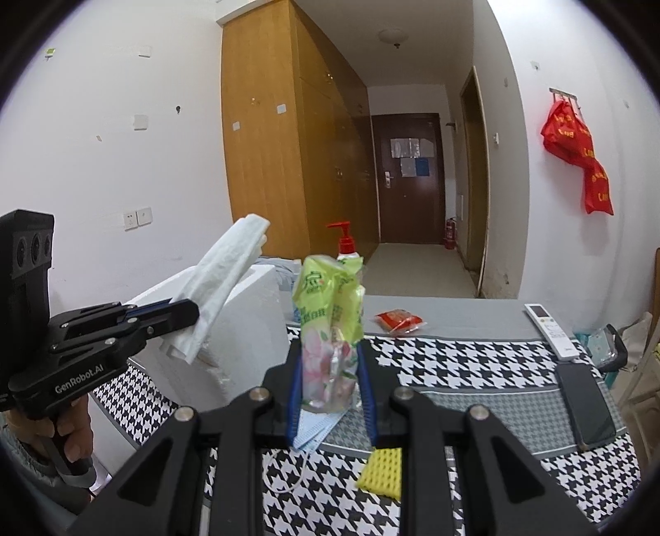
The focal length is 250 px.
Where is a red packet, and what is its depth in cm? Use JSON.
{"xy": [398, 322], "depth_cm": 43.5}
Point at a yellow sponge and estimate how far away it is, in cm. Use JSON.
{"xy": [381, 471], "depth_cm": 19.6}
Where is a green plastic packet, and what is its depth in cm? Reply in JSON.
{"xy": [330, 317], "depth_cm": 11.1}
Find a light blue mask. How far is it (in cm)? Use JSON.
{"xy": [313, 431], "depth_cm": 25.7}
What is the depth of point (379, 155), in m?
3.458
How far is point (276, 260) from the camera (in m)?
1.622
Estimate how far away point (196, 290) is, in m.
0.159
